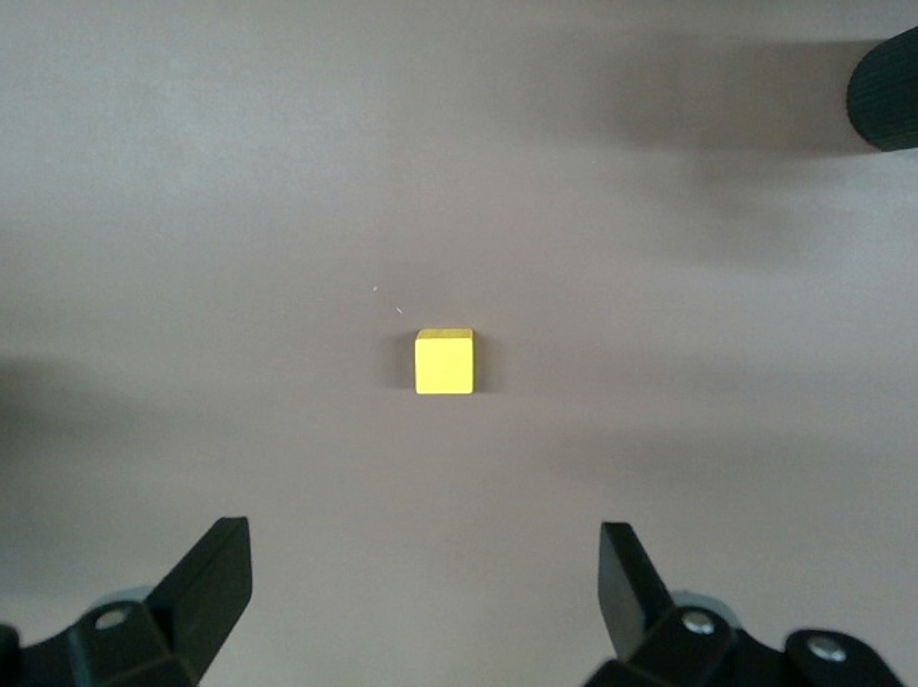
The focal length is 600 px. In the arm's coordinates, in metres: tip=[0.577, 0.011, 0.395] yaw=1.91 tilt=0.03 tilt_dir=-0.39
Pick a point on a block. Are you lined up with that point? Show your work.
Block: at (445, 363)
Going straight down, the gripper lands at: (461, 327)
Error right in the image ~ -0.014 m
Error up in the image ~ -0.026 m
Image right, in the arm's axes = (cos(yaw), sin(yaw)) = (cos(1.91), sin(1.91)) = (-0.333, 0.943)
Image up, in the arm's axes = (-sin(yaw), cos(yaw)) = (-0.943, -0.333)
Move = error right * image right + error up * image up = -0.014 * (-0.333, 0.943) + (-0.026) * (-0.943, -0.333) = (0.029, -0.005) m
Goal = tip + move = (0.577, 0.011) + (0.029, -0.005) = (0.606, 0.006) m
Length of the move = sqrt(0.029**2 + (-0.005)**2) = 0.029 m
Lined up (within 0.02 m)? 0.029 >= 0.02, so no
